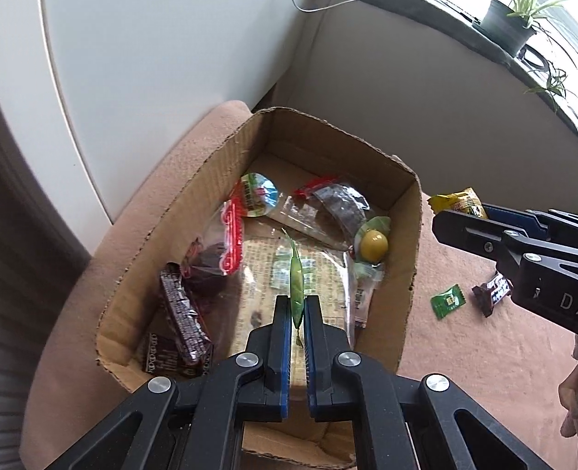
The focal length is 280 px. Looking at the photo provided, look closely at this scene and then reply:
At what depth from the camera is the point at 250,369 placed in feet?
0.245

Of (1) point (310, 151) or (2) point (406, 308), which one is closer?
(2) point (406, 308)

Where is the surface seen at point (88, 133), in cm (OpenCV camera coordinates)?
(-13.9, -6.9, 15.2)

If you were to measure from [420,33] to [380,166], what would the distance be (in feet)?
1.565

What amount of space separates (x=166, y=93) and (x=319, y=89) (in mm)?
564

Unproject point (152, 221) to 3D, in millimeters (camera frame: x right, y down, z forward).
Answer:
(-123, -12, 233)

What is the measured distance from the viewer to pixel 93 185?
180 millimetres

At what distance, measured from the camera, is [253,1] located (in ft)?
0.886

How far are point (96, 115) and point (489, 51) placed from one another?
0.726 meters

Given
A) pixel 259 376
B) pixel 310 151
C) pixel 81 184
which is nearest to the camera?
pixel 259 376

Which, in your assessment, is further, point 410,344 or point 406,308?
point 410,344

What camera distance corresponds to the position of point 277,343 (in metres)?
0.087

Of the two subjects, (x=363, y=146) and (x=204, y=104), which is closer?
(x=363, y=146)

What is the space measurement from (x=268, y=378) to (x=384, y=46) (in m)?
0.695

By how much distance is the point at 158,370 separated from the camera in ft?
0.545

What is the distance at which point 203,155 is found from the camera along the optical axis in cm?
28.0

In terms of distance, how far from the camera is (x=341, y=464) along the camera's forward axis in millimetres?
119

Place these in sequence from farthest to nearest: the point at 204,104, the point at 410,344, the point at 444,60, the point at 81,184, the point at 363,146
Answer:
the point at 444,60 > the point at 204,104 > the point at 363,146 > the point at 410,344 > the point at 81,184

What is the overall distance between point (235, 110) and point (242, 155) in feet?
0.405

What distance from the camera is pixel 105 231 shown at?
0.213 metres

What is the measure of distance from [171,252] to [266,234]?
0.087 metres

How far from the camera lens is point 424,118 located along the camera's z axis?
0.642 metres

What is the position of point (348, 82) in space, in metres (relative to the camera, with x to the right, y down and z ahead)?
(0.151, -0.390, 0.641)
